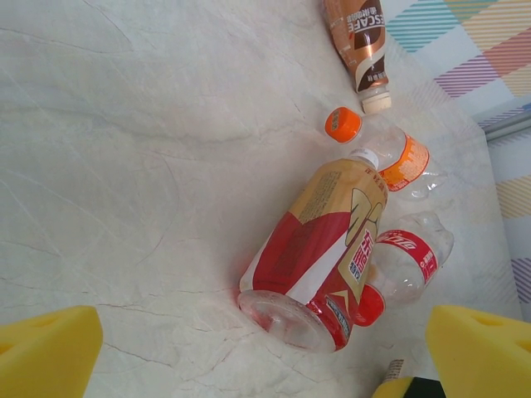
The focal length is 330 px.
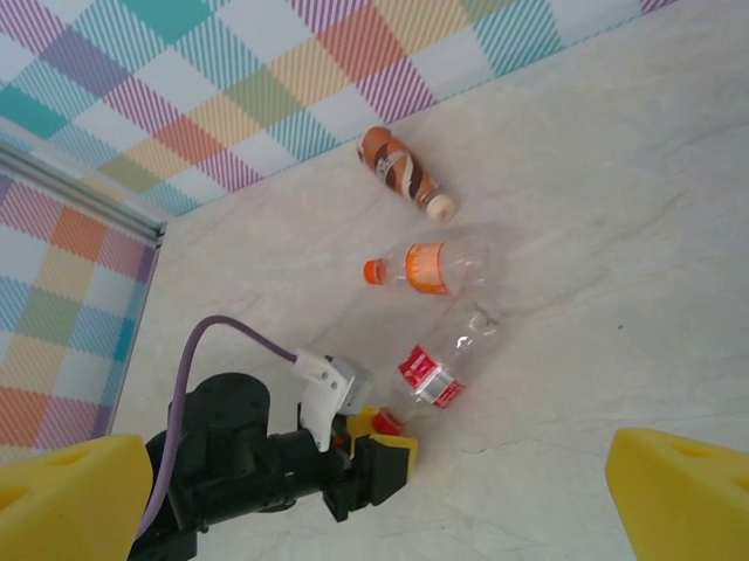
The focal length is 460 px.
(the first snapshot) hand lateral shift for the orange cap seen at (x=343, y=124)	76 mm right
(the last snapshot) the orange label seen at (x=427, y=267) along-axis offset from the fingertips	366 mm
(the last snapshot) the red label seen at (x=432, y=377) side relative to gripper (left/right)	right
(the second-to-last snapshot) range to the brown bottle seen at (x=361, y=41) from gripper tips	361 mm
